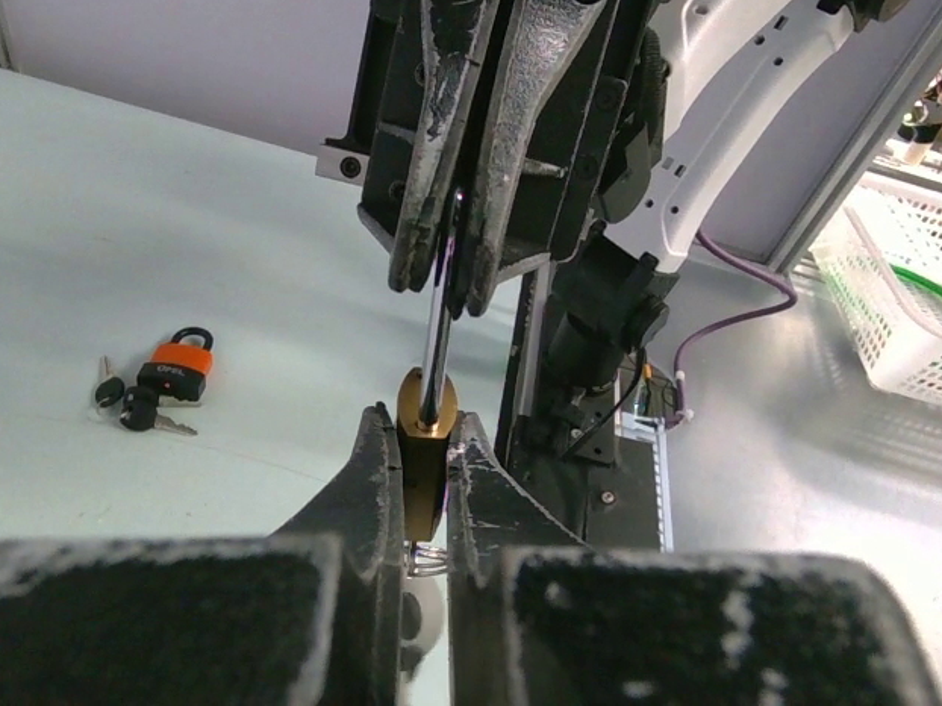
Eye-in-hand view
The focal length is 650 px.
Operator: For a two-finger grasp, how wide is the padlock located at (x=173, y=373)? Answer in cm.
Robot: about 4.3 cm
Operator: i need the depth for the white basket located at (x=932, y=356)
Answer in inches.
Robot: about 24.0 in
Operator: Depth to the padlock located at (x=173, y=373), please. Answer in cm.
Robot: about 47.6 cm
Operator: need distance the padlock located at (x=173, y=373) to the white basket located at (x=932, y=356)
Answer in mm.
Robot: about 675 mm
